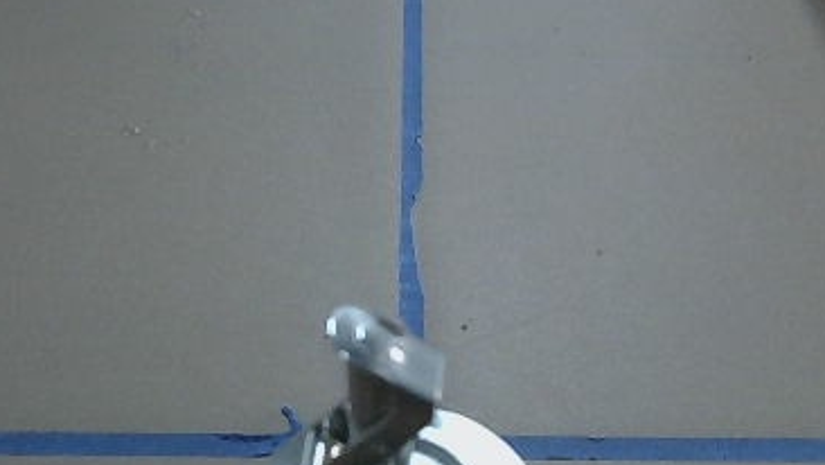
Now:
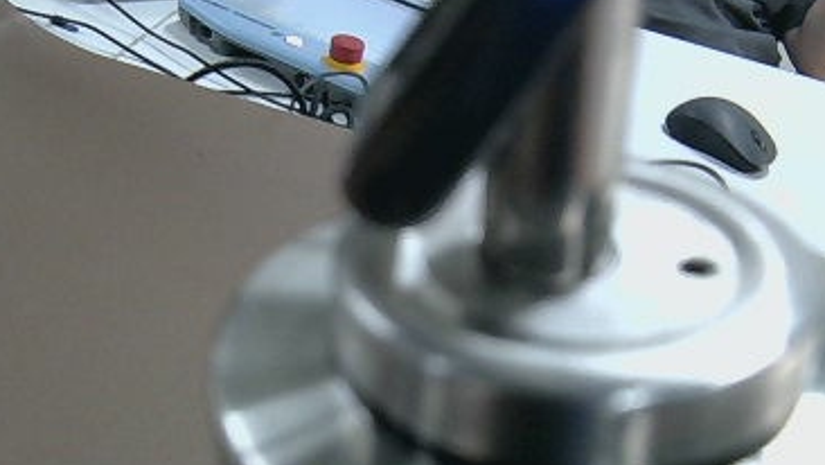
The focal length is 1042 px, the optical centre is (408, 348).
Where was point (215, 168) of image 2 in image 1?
out of view
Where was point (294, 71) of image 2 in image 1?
out of view
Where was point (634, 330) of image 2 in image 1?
moved
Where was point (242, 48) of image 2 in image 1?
out of view
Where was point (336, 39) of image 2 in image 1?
out of view
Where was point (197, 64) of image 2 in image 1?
out of view
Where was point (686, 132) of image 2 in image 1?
out of view
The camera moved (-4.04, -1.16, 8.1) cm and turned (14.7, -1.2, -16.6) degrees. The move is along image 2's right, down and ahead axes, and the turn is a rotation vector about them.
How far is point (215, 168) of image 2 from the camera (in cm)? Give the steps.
In image 1: out of view, so can't triangulate
Estimated depth ≈ 54.0 cm
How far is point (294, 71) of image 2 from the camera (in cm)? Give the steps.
In image 1: out of view, so can't triangulate
Estimated depth ≈ 84.8 cm
